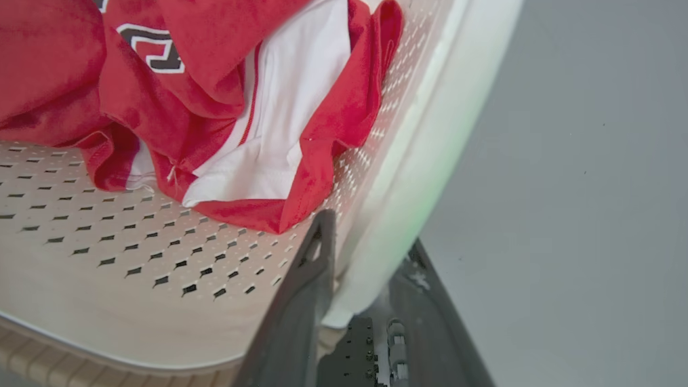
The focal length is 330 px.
- distance camera to the spot at pixel (619,99): 0.363 metres
- the spot at pixel (182,5) depth estimate: 0.186 metres
- closer one (the spot at pixel (620,247), the spot at pixel (259,115)): the spot at pixel (259,115)
- the spot at pixel (516,161) camera range: 0.383 metres
- camera-to-spot at pixel (142,42) distance: 0.196 metres
